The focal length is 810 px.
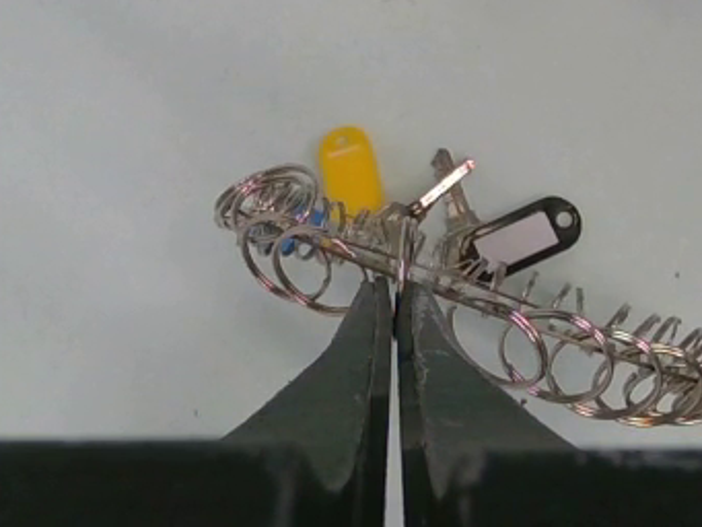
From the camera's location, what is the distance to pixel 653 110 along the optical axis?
297 millimetres

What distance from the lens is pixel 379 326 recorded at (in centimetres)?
12.3

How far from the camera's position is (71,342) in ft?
1.160

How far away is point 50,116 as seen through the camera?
36.4 cm

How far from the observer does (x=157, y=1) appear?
354 millimetres

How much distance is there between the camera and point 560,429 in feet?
0.980

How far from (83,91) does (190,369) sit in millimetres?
133

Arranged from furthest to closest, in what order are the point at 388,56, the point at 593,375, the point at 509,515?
the point at 388,56
the point at 593,375
the point at 509,515

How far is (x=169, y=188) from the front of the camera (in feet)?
1.137

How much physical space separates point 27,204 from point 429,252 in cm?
18.2

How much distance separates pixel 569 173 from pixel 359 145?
0.271ft

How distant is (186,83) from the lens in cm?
34.8

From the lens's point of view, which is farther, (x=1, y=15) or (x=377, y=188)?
(x=1, y=15)

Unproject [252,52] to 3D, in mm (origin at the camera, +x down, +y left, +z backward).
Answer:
(-90, 42, -341)

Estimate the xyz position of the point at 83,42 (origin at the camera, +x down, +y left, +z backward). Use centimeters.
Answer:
(-10.0, 12.0, -36.2)

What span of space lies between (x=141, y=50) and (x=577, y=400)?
0.235 m

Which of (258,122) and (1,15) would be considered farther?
(1,15)

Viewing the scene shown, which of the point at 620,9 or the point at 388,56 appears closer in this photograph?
the point at 620,9

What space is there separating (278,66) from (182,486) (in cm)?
31.7

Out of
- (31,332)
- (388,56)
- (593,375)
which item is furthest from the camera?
(31,332)

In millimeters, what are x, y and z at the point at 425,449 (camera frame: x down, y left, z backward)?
(18, -7, -79)

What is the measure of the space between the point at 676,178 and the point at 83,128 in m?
0.251

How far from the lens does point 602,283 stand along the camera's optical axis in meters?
0.298
